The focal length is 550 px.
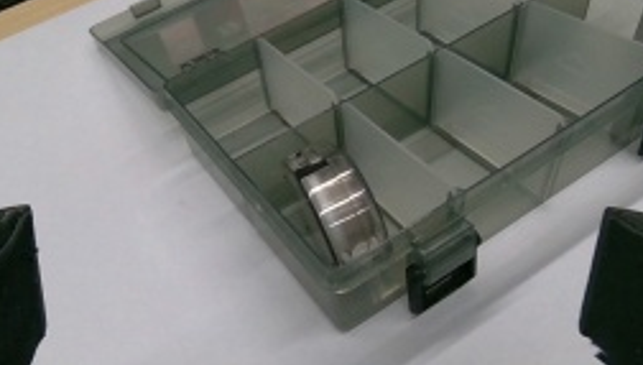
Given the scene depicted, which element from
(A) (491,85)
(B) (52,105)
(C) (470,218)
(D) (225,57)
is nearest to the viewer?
(C) (470,218)

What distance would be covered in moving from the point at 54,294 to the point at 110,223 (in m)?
0.04

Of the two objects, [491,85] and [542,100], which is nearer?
[491,85]

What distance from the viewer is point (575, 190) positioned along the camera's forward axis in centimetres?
22.6

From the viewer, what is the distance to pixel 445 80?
235mm

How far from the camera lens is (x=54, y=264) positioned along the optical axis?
0.23 metres

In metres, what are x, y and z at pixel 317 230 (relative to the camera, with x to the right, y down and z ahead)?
(-0.002, 0.015, 0.174)

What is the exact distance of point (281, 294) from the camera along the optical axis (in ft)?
0.67

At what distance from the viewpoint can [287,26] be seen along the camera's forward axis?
0.26m

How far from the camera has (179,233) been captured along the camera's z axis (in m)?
0.23

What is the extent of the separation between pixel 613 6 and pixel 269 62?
6.17 inches

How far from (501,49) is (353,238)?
0.14 metres

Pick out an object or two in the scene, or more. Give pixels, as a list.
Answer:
- shiny metal ring (340, 208)

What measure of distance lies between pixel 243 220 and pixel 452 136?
0.10 meters

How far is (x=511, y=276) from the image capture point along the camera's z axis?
200 mm

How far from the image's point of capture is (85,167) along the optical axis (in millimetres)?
268

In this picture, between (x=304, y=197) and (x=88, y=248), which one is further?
(x=88, y=248)

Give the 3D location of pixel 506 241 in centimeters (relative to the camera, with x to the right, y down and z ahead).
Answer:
(6.8, 2.2, 21.1)
